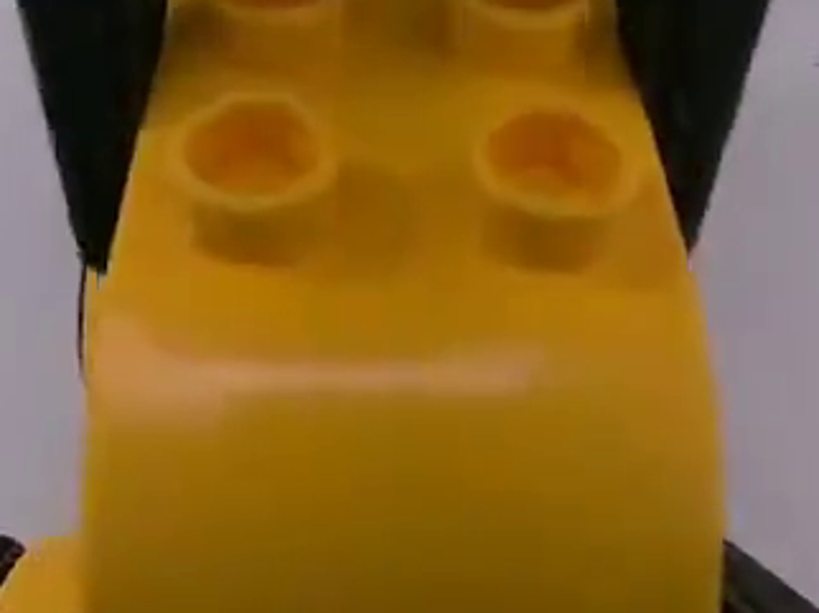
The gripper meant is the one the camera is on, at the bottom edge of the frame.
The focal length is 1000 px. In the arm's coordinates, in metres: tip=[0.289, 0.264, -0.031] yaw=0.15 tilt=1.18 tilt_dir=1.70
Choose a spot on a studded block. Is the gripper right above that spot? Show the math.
Studded block: pixel (392, 492)
Going straight down, the gripper lands at: (351, 588)
Error right in the picture ≈ 0.001 m
Error up in the picture ≈ -0.011 m, after correcting for the viewing angle (in raw pixels, the point is above the landing spot)
Picture right, in the arm's axes = (cos(yaw), sin(yaw)) = (cos(0.15), sin(0.15)) = (0.989, 0.149)
Picture up, in the arm's axes = (-sin(yaw), cos(yaw)) = (-0.149, 0.989)
Move = error right × picture right + error up × picture up = 0.001 × (0.989, 0.149) + (-0.011) × (-0.149, 0.989) = (0.003, -0.011) m
Goal = tip + move = (0.289, 0.264) + (0.003, -0.011) = (0.292, 0.253) m
Length of the move = √(0.003² + (-0.011)²) = 0.011 m
Lined up (within 0.02 m)? 0.011 < 0.02, so yes
